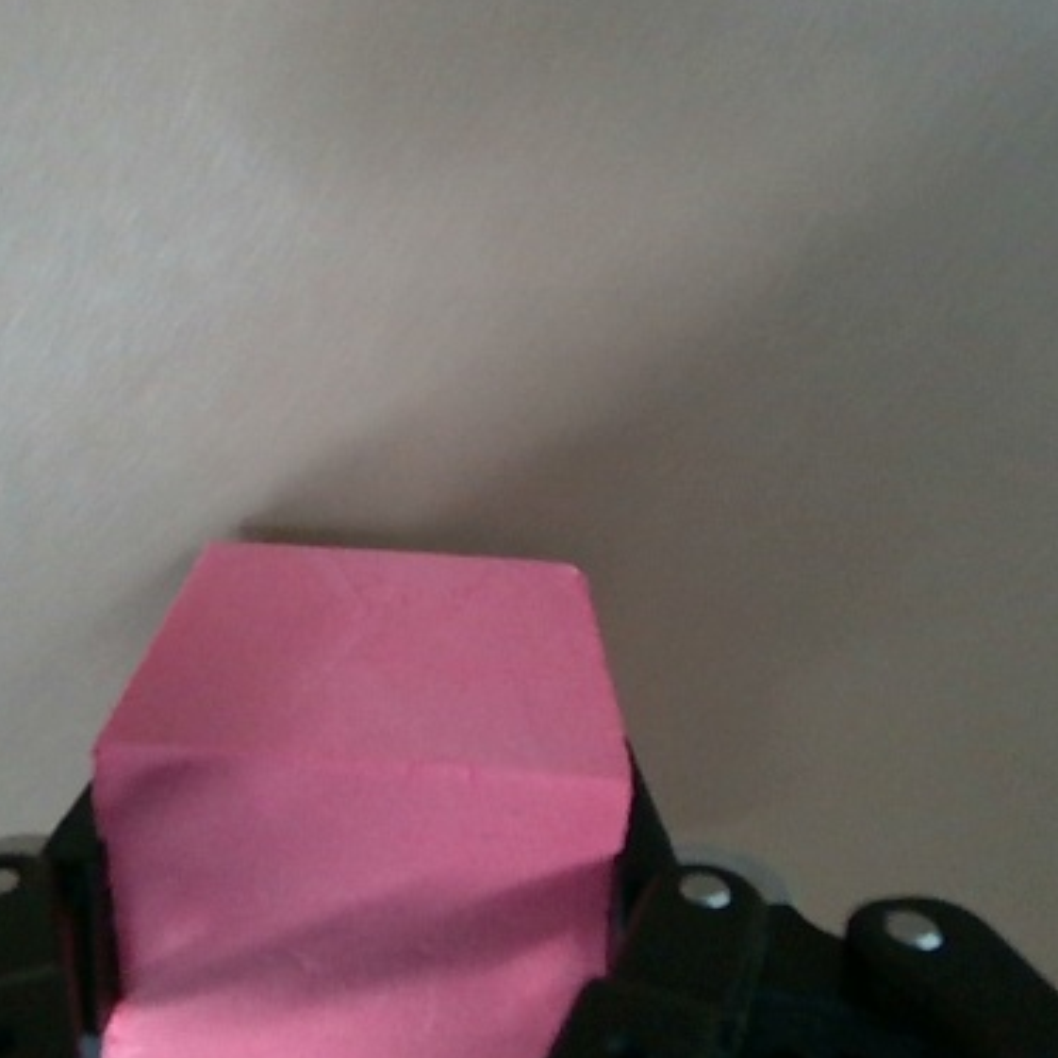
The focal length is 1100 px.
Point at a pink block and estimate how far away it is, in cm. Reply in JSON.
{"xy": [363, 770], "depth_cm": 12.1}
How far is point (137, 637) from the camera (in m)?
0.19
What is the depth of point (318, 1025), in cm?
13.2
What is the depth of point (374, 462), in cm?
18.0
